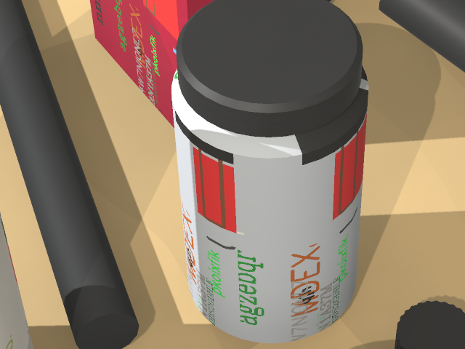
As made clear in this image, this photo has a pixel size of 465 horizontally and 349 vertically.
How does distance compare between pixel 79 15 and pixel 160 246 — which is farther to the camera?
pixel 79 15

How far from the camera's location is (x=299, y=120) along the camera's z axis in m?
0.413

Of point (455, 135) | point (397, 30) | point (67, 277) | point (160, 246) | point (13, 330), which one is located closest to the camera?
point (13, 330)

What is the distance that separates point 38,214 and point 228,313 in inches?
3.72

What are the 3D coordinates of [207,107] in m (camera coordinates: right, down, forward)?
(-0.008, -0.022, 0.418)

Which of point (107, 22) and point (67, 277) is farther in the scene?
point (107, 22)

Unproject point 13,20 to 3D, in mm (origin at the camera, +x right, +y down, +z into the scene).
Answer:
(-102, -71, 601)

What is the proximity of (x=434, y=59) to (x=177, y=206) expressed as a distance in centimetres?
14.9

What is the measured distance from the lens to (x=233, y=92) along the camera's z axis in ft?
1.355

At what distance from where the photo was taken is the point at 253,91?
0.413m

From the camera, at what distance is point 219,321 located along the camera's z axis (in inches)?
19.58

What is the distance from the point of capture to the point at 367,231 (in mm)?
540

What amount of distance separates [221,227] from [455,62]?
100 millimetres

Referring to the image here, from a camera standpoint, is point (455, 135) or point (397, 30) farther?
point (397, 30)

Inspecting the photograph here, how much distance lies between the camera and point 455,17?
1.474ft

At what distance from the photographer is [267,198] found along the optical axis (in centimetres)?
43.5

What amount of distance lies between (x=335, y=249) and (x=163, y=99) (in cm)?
14.5

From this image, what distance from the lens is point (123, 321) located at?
1.607 feet

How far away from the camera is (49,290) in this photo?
1.720ft

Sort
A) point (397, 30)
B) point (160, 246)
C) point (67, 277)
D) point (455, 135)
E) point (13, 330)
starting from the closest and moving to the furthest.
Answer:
point (13, 330), point (67, 277), point (160, 246), point (455, 135), point (397, 30)

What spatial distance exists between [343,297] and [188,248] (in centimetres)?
6.3

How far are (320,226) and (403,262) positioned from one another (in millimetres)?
87

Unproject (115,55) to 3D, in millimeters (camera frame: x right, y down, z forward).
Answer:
(-56, -56, 613)
